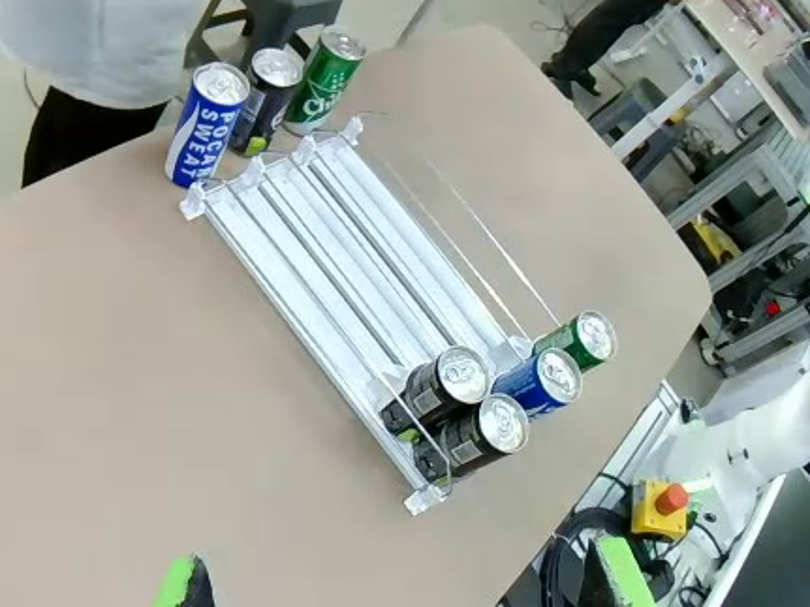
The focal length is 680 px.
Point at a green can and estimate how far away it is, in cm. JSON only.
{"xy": [587, 339], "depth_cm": 61.3}
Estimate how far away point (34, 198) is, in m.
0.586
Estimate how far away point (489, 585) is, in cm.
64.3
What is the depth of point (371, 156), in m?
0.782
